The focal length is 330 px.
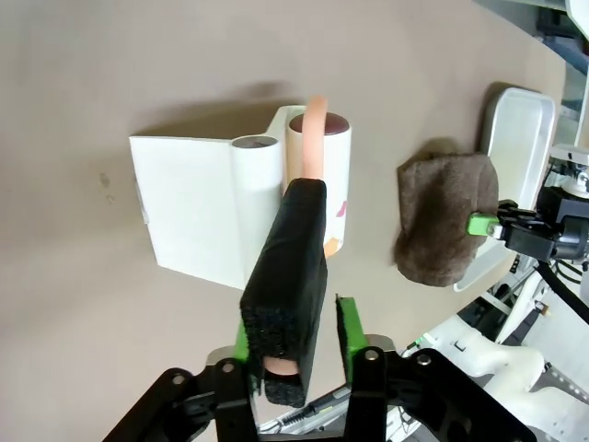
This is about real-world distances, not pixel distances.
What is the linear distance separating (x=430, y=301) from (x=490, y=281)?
309mm

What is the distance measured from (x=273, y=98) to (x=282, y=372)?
0.649 feet

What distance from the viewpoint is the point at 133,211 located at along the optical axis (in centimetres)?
21.7

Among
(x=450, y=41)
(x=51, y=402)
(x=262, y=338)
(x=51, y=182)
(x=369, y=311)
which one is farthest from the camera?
(x=369, y=311)

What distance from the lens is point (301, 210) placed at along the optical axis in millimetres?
139

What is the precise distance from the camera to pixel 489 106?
400 mm

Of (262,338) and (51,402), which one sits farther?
(51,402)

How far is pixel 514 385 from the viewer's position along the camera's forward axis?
0.677 meters

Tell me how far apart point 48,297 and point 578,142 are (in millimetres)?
2098

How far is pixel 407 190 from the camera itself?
36.6 centimetres

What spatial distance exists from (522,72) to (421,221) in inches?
13.72

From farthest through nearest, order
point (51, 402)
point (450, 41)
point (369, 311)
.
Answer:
point (369, 311), point (450, 41), point (51, 402)

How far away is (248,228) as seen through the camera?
0.171 metres

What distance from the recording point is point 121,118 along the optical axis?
18.3cm

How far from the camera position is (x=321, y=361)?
0.463 m

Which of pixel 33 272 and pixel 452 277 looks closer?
pixel 33 272

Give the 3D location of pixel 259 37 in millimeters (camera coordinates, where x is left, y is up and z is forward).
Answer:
(29, 143, 206)

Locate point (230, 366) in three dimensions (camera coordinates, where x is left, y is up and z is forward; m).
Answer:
(0.023, -0.042, 0.102)

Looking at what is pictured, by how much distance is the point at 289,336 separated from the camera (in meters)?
0.104

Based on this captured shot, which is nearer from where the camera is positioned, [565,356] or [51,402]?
[51,402]

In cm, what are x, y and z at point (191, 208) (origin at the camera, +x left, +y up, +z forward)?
(6.9, 1.9, 20.1)

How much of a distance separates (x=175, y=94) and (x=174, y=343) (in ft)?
0.737

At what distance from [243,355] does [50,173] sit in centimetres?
17.6
